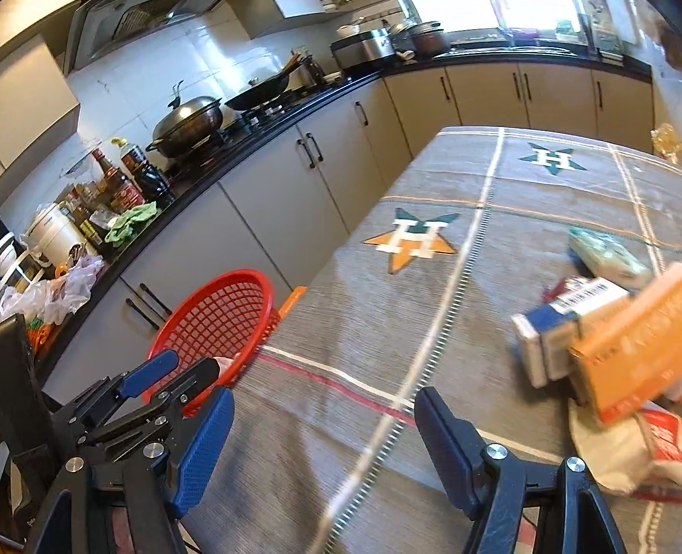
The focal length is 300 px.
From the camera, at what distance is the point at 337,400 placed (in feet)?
0.656

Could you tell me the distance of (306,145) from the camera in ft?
3.427

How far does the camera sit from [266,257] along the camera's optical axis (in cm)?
98.6

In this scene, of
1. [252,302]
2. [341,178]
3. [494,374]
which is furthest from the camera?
[341,178]

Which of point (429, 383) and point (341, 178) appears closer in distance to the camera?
point (429, 383)

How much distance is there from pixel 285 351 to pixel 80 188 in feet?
3.275

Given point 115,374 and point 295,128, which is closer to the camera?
point 115,374

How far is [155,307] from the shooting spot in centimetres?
69.6

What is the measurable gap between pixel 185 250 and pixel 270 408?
680 mm

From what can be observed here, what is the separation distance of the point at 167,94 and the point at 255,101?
437mm

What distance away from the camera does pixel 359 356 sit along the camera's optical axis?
0.222 m

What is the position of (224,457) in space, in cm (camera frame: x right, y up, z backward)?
(-9.3, -14.2, -19.3)

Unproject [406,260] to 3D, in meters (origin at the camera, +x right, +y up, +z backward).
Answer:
(0.064, 0.016, -0.284)

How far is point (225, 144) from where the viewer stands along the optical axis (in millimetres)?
987

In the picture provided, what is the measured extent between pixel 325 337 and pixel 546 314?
17.1cm

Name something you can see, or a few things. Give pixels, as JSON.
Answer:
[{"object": "cardboard boxes", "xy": [610, 344]}]

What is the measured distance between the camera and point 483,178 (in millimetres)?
343

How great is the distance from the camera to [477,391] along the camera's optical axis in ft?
0.560
